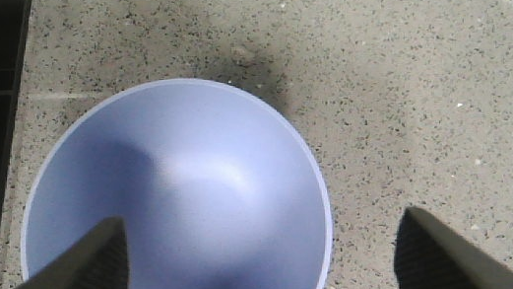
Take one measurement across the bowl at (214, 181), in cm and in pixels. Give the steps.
True size: about 14.6 cm
Opposite edges: (24, 221), (331, 221)
Apparent size = 331 - 24 = 307 px
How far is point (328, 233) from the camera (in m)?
0.224
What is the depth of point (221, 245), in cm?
29.0
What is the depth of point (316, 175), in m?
0.233
